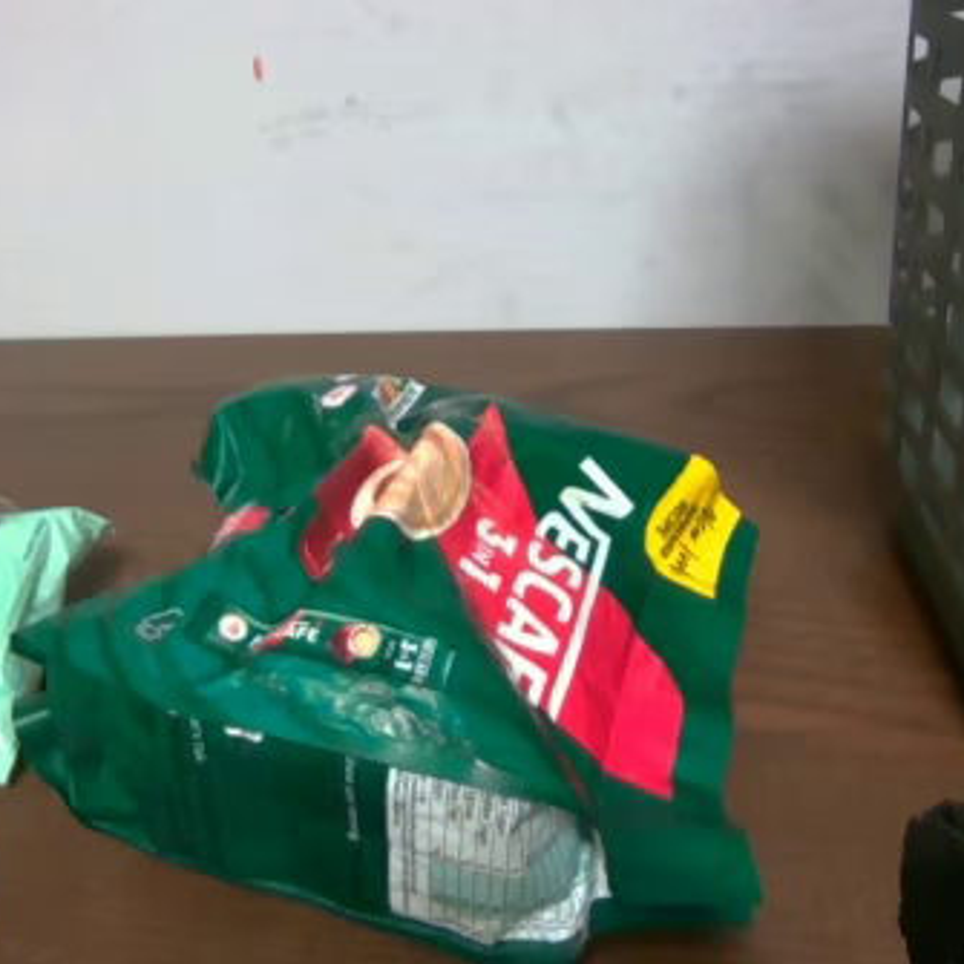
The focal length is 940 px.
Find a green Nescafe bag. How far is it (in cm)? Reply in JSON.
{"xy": [389, 717], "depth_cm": 23.3}
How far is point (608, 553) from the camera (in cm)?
33.3
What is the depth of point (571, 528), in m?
0.330
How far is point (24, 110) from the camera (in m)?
0.576
